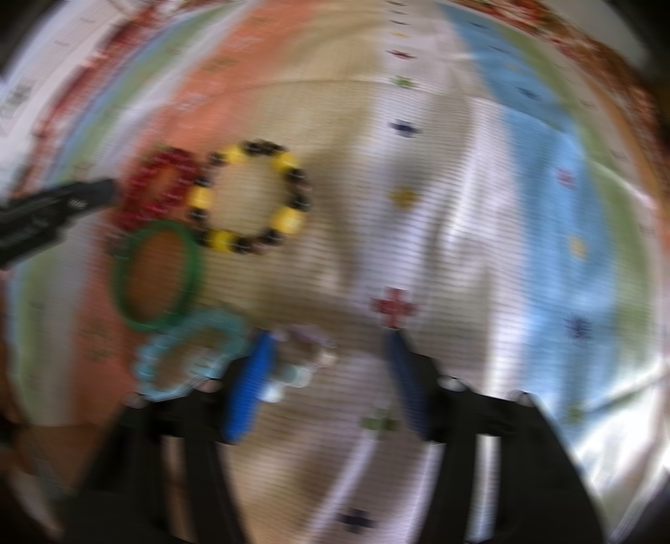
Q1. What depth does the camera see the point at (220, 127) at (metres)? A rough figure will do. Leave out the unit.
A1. 0.16

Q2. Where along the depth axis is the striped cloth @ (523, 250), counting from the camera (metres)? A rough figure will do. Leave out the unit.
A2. 0.12

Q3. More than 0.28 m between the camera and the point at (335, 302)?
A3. no

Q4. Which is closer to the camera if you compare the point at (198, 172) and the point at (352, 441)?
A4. point at (352, 441)

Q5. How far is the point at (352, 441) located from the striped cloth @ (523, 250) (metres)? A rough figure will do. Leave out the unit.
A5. 0.14

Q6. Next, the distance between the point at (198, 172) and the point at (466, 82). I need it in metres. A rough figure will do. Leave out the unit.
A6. 0.23

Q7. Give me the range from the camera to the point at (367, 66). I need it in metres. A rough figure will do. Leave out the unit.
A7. 0.17

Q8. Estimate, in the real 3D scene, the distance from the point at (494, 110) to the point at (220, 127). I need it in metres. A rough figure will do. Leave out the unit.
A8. 0.22

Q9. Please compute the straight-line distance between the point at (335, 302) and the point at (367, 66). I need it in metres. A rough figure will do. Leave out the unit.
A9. 0.20

